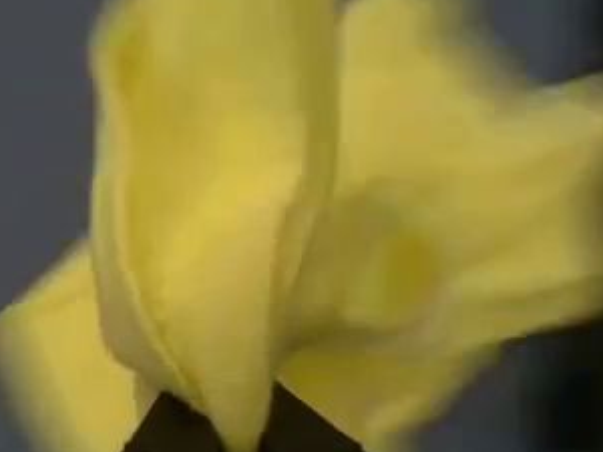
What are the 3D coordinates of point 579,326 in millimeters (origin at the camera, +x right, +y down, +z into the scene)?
(154, 58, 397)

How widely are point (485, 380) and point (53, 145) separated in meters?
0.302

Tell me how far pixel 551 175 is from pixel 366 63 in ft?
0.415

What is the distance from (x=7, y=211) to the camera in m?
0.388

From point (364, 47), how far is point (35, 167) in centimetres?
22.2

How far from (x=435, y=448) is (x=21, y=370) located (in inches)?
9.47

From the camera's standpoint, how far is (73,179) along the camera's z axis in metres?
0.403

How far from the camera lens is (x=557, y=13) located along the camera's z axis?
501 millimetres

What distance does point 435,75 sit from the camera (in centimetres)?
43.5

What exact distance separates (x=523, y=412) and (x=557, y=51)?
0.247 m

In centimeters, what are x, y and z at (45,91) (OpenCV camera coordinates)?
(-17.3, -9.2, 42.5)

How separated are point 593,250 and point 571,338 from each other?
0.173 feet

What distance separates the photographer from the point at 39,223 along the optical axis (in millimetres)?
388

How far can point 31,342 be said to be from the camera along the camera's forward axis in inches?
14.15

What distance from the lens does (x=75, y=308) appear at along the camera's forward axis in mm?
369

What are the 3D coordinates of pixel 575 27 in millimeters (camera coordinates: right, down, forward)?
(182, -134, 497)

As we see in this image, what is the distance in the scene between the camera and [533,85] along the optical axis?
47.3cm

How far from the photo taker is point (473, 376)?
15.39 inches
